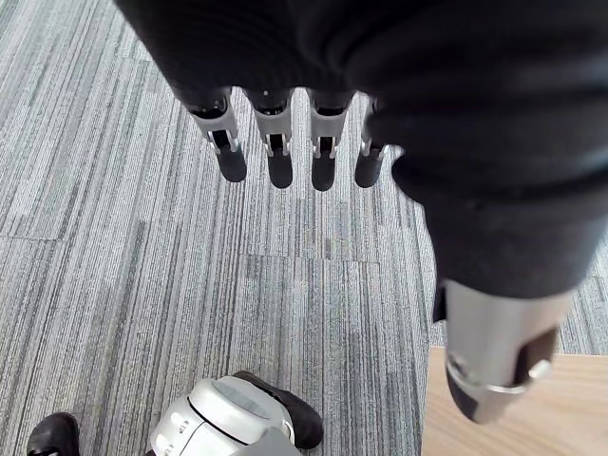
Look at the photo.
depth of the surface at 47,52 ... 638 millimeters
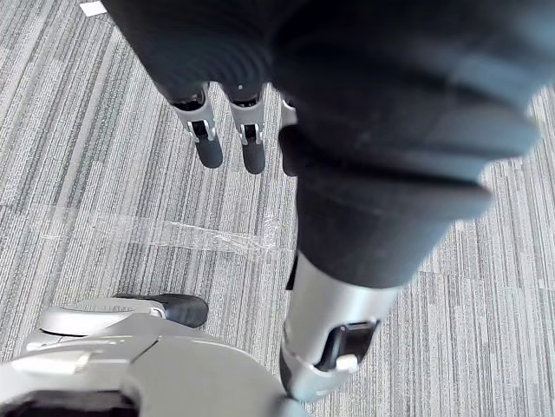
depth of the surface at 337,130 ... 49 millimeters
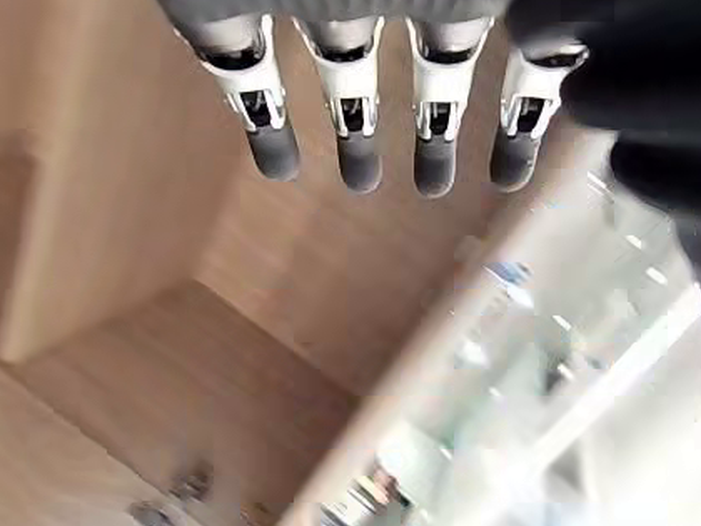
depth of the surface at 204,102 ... 577 millimeters
